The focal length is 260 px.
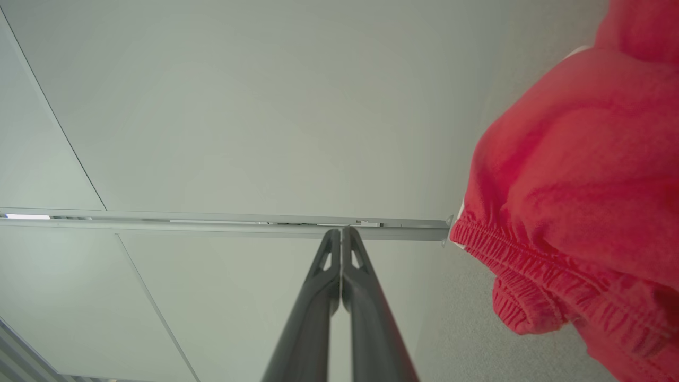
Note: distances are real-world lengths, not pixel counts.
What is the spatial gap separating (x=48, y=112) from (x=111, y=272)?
0.579 m

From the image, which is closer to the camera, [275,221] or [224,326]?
[275,221]

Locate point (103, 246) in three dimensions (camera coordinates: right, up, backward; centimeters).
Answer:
(-83.3, -12.5, -89.6)

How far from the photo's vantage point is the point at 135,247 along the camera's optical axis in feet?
2.949

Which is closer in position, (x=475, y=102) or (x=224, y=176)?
(x=475, y=102)

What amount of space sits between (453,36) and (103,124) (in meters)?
0.905

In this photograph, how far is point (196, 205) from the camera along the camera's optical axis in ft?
2.626

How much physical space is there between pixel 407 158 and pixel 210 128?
0.521 metres

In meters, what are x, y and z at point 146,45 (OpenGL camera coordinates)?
(-0.452, 0.386, -0.589)

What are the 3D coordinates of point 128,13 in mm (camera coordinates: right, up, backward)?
(-474, 443, -557)

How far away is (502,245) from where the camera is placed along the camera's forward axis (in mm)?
166

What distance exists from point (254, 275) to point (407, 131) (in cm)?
68.5

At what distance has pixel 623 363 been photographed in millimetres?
109

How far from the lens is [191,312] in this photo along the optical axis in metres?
1.042

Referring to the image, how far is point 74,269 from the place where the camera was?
0.964 meters

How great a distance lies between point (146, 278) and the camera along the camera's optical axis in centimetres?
97.1

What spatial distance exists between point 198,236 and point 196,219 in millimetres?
63

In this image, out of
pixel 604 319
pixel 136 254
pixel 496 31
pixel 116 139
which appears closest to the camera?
pixel 604 319

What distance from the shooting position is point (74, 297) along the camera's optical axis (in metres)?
1.042

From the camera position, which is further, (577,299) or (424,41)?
(424,41)

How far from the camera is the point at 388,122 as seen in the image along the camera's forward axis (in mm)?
640

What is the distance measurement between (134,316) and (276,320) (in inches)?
24.38

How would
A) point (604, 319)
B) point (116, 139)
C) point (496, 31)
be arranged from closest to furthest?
point (604, 319)
point (496, 31)
point (116, 139)
